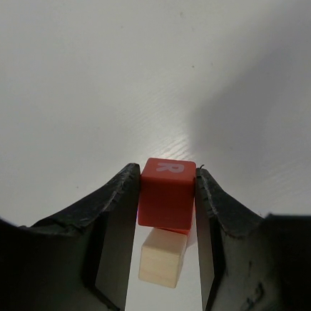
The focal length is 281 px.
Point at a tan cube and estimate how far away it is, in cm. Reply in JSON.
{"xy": [162, 255], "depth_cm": 19.9}
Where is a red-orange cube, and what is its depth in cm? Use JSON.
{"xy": [166, 195], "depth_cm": 14.4}
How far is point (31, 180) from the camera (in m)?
0.283
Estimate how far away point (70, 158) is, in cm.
27.0
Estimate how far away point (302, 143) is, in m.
0.224
